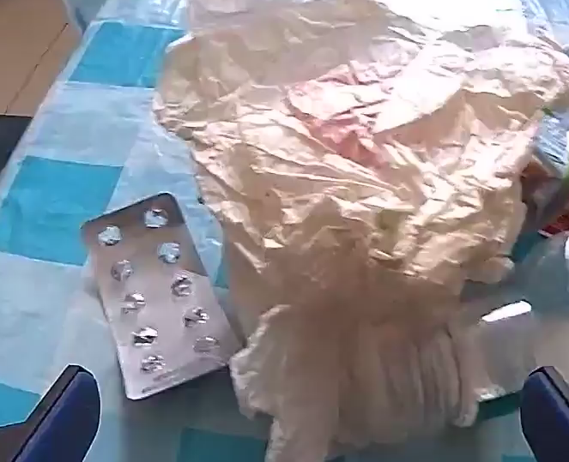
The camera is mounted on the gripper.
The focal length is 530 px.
The z-distance from the camera to the point at 523,133 is 16.3 cm.
From the lens, the point at 397,355 is about 14.2 cm away.
Along the camera's viewing axis, the point at 314,342 is 14.2 cm out.
In this photo, of the point at 343,38 and the point at 428,133, the more distant one is the point at 343,38.
Going straight from the point at 374,418 to the point at 343,38 covers 14.4 cm.
From the viewpoint of this photo, the point at 374,418 is 14.5 cm away.
The Euclidean distance from the point at 428,133 to the point at 523,133 measures 3.6 cm.
